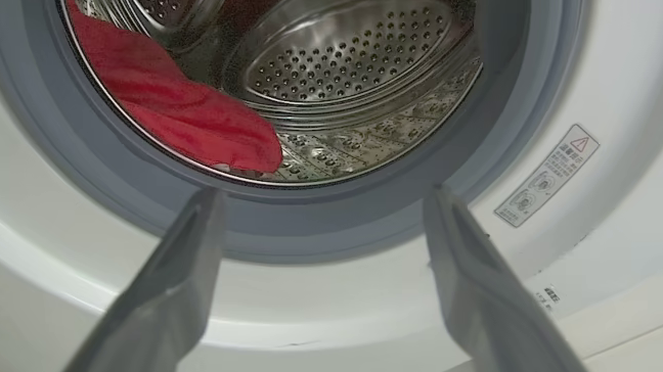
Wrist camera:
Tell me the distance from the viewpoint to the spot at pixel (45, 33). roughly 32 centimeters
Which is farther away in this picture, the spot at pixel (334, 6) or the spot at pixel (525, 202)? the spot at pixel (334, 6)
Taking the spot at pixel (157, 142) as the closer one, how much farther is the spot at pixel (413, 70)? roughly 29 centimeters
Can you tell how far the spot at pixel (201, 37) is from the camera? roughly 68 centimeters
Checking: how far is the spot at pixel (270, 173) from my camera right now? roughly 48 centimeters
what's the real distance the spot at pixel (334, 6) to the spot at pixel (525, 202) roughly 41 centimeters
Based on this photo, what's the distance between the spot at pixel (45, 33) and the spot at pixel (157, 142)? roughly 12 centimeters
